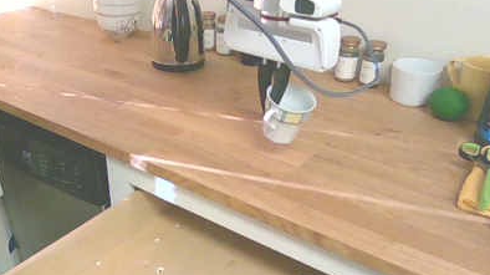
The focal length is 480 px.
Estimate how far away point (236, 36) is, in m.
0.810
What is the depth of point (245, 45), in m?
0.803
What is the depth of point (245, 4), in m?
0.779
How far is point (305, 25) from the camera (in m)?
0.709
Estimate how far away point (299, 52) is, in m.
0.736
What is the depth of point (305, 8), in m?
0.688
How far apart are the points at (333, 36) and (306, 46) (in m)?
0.041
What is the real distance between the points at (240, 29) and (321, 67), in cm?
15.8
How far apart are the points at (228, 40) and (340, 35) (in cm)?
19.1
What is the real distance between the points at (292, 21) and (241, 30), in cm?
10.5
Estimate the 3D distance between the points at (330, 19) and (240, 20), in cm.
15.5
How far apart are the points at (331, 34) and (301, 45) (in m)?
0.049
